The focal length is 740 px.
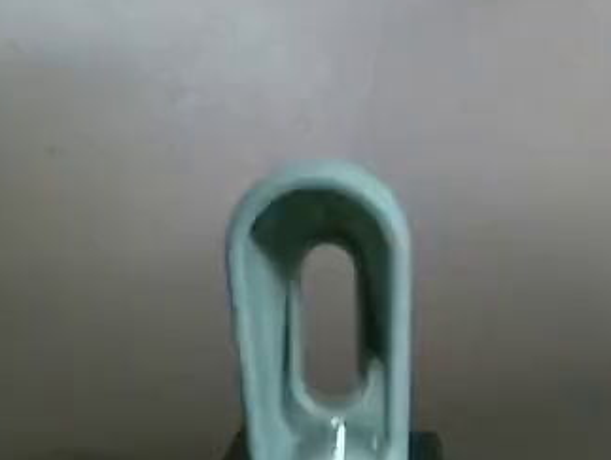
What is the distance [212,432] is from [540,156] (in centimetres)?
17.6

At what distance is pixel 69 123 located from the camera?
1.071 feet

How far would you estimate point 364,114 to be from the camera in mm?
306

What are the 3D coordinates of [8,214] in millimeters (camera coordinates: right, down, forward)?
(-126, -6, 328)

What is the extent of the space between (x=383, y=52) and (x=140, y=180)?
11.6 cm

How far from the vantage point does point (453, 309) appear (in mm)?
295

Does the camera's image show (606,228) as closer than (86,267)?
Yes

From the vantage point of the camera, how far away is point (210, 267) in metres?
0.312

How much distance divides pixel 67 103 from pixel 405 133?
5.77 inches

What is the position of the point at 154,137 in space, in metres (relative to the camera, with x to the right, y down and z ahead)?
(-0.064, -0.039, 0.320)

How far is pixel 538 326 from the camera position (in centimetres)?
28.9

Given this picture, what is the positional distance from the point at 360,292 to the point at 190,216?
0.603 ft

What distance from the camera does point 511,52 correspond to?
11.74 inches

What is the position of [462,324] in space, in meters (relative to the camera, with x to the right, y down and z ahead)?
(0.064, 0.038, 0.294)

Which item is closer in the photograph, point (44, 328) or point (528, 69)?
point (528, 69)

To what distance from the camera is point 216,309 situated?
31.0 cm

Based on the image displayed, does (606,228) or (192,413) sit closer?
(606,228)

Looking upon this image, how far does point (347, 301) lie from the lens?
0.988ft

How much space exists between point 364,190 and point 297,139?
0.195 meters

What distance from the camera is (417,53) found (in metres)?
0.305

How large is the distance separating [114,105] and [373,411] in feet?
0.746
